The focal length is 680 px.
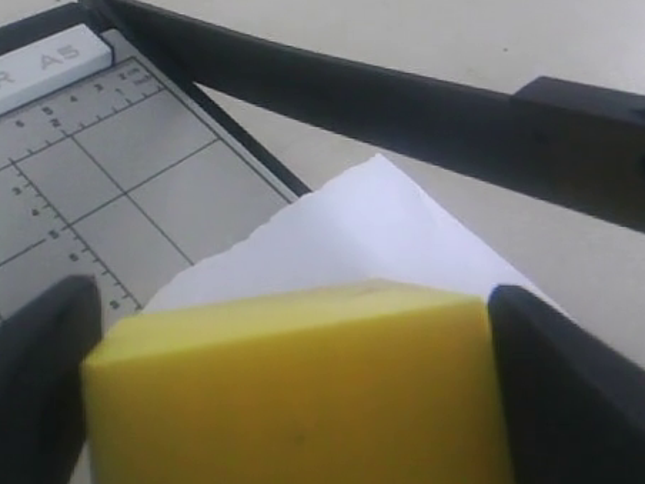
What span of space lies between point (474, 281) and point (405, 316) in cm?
13.2

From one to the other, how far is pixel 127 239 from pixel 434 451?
5.28 inches

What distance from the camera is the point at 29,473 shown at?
0.302 feet

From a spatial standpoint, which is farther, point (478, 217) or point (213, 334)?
point (478, 217)

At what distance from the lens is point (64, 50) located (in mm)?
237

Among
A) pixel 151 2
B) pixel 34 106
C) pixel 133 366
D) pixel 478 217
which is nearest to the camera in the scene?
pixel 133 366

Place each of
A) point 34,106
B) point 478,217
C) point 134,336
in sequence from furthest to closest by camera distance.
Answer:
1. point 478,217
2. point 34,106
3. point 134,336

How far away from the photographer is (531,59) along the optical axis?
358mm

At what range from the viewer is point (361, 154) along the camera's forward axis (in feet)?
0.98

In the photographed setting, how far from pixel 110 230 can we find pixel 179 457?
129mm

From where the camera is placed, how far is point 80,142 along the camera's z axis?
22.7cm

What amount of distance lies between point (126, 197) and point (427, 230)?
102 mm

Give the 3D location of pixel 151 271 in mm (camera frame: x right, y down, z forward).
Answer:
(-51, 9, 206)

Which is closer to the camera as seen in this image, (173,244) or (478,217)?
(173,244)

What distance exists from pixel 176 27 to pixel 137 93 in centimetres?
2.8

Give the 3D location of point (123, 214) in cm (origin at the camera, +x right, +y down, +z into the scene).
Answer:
(-6.3, -0.8, 21.5)

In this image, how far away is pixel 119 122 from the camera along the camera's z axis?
0.23 metres

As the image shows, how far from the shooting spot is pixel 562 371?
0.10 metres

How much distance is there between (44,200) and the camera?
0.21 meters

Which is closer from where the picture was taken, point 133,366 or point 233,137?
point 133,366

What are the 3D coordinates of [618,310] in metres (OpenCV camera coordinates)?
(0.115, 0.026, 0.279)

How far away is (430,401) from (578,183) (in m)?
0.07

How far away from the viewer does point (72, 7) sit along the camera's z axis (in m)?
0.26
